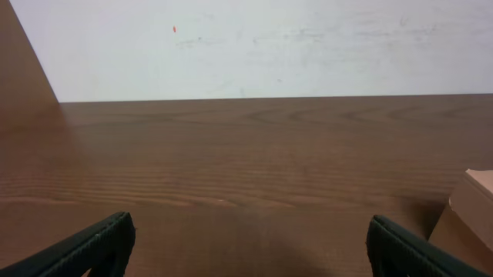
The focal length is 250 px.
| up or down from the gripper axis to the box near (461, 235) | down |
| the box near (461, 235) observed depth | 223 mm |
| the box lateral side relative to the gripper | right |
